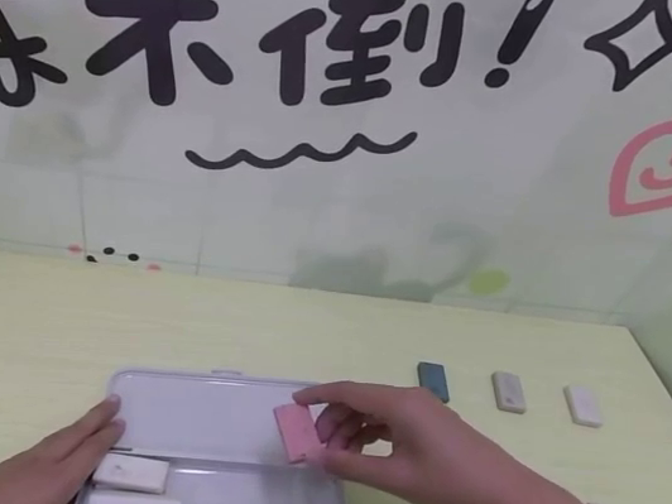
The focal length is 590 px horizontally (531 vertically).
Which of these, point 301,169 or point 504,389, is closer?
point 301,169

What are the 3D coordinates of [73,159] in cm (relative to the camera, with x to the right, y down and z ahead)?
(-23.4, -9.2, 50.2)

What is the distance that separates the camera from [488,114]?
507 mm

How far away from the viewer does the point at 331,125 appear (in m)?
0.492

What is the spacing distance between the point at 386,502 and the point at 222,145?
34.1 centimetres

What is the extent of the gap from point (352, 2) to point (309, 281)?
1.076 feet

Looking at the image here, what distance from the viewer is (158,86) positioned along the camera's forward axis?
0.450m

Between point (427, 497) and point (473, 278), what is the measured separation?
32.6 centimetres

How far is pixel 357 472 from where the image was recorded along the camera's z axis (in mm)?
382

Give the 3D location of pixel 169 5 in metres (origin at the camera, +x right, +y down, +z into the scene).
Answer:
(-0.118, -0.193, 0.402)

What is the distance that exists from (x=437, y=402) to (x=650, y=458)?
0.308 metres

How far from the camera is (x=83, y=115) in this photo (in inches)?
18.39

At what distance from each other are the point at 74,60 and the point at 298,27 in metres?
0.173

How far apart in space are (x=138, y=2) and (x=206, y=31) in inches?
2.01

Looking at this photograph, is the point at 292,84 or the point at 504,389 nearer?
the point at 292,84

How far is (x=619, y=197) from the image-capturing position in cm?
57.4

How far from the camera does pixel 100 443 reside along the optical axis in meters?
0.421

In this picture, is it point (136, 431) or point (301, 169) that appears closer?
point (136, 431)

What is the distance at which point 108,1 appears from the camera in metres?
0.394

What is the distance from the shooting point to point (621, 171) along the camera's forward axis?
21.83 inches

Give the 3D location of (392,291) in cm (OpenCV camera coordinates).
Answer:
(6.1, 4.7, 65.8)

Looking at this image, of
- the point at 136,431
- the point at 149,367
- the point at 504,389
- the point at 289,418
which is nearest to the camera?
the point at 289,418

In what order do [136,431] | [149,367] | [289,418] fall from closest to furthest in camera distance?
[289,418]
[136,431]
[149,367]
